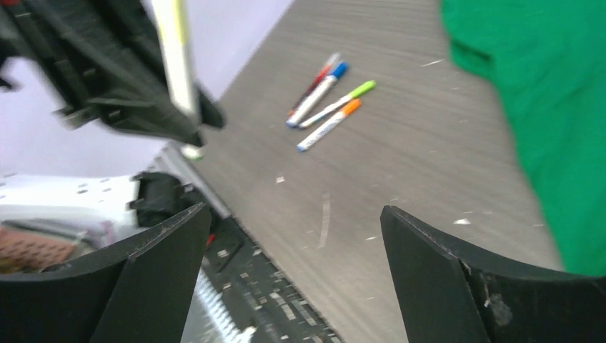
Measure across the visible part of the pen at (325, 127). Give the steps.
True size ≈ 12.4 cm
Edges: (298, 150), (360, 100)
Size in the image = sqrt((360 - 298)^2 + (150 - 100)^2) = 80 px
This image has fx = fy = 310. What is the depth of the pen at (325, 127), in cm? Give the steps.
Depth = focal length * true size / size in the image = 310 * 12.4 / 80 = 48.0 cm
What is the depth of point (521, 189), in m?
0.318
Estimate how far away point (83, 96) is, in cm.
18.7
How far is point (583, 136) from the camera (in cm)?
29.2
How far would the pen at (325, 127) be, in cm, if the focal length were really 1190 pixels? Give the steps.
Depth = focal length * true size / size in the image = 1190 * 12.4 / 80 = 184.4 cm
